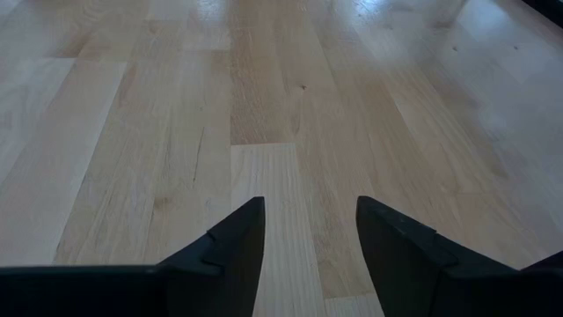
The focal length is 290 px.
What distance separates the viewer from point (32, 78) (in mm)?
221

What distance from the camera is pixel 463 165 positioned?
19.7cm

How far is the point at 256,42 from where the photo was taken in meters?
0.276

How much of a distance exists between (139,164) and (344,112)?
149 millimetres

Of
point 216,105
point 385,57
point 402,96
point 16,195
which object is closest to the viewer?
point 16,195

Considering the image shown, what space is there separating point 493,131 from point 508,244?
9.8 centimetres

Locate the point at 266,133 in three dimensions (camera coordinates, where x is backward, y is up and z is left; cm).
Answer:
(-20.2, 1.8, 1.2)

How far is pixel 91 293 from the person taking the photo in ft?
0.118

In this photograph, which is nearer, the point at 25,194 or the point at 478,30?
the point at 25,194

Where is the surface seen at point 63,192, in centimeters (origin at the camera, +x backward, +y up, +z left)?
(-16.2, -1.9, 12.6)

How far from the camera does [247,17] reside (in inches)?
12.03

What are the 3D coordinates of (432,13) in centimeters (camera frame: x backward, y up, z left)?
(-34.4, 17.7, -18.1)

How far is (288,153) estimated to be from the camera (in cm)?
19.2

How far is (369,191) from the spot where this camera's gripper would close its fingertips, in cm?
8.1

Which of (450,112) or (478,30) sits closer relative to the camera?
(450,112)

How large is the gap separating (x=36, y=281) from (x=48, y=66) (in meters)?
0.270

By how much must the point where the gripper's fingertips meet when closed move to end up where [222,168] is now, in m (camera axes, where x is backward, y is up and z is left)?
(-0.071, 0.013, 0.049)

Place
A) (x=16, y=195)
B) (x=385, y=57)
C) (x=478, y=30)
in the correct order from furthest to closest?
1. (x=478, y=30)
2. (x=385, y=57)
3. (x=16, y=195)

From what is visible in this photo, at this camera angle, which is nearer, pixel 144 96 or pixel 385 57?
pixel 144 96

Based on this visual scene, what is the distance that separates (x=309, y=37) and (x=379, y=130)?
0.444ft

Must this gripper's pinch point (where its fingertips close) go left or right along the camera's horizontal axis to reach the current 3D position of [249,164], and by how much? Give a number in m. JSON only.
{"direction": "left", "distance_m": 0.032}

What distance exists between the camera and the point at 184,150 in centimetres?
18.7

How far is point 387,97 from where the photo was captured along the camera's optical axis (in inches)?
9.35

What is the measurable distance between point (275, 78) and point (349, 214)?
133 mm

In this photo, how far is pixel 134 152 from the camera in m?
0.183

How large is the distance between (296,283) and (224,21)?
0.875 feet

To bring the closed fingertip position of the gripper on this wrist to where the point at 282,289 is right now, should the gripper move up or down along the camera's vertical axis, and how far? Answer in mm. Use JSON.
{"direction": "down", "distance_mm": 44}
